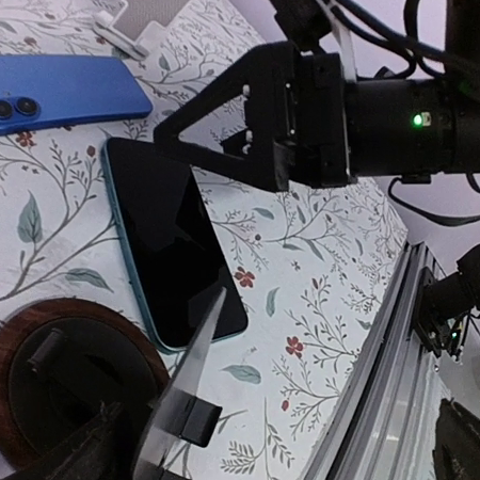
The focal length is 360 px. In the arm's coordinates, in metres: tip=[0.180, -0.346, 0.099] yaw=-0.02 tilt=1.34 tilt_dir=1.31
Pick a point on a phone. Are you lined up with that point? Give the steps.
Phone: pixel (176, 265)
Going straight down, the gripper lands at: (141, 456)
Error right in the picture ≈ -0.007 m, ignoring height (the point only appears right of the landing spot because of the viewpoint)
Error up in the picture ≈ 0.109 m
Picture right, in the arm's axes = (cos(yaw), sin(yaw)) = (cos(-0.02), sin(-0.02)) = (1.000, -0.020)
Picture up, in the arm's axes = (-sin(yaw), cos(yaw)) = (0.020, 1.000)
Move = error right × picture right + error up × picture up = -0.007 × (1.000, -0.020) + 0.109 × (0.020, 1.000) = (-0.005, 0.109) m
New position = tip + move = (0.180, -0.346) + (-0.005, 0.109) = (0.175, -0.237) m
Length of the move = √((-0.005)² + 0.109²) = 0.109 m
Lined up (within 0.02 m)? 0.109 ≥ 0.02, so no
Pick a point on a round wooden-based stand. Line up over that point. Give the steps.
Round wooden-based stand: pixel (32, 413)
Going straight down, the gripper lands at: (141, 456)
Error right in the picture ≈ -0.055 m
Error up in the picture ≈ 0.000 m
Picture right, in the arm's axes = (cos(yaw), sin(yaw)) = (cos(-0.02), sin(-0.02)) = (1.000, -0.020)
Picture up, in the arm's axes = (-sin(yaw), cos(yaw)) = (0.020, 1.000)
Move = error right × picture right + error up × picture up = -0.055 × (1.000, -0.020) + 0.000 × (0.020, 1.000) = (-0.055, 0.001) m
New position = tip + move = (0.180, -0.346) + (-0.055, 0.001) = (0.125, -0.345) m
Length of the move = √((-0.055)² + 0.001²) = 0.055 m
Lined up before the move (within 0.02 m)? 0.055 ≥ 0.02, so no
